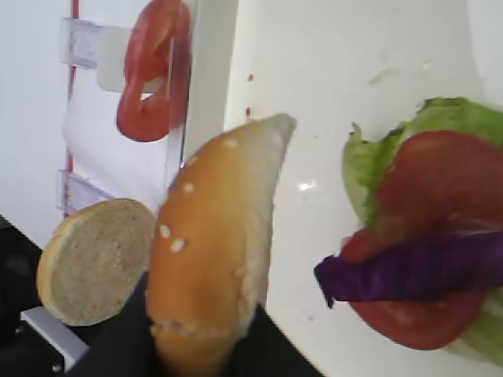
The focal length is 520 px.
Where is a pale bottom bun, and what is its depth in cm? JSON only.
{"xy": [96, 256], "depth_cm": 34.0}
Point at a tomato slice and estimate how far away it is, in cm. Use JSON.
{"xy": [157, 53], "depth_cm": 31.6}
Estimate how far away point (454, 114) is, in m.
0.207
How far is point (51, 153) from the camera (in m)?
0.489
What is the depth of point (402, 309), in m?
0.208
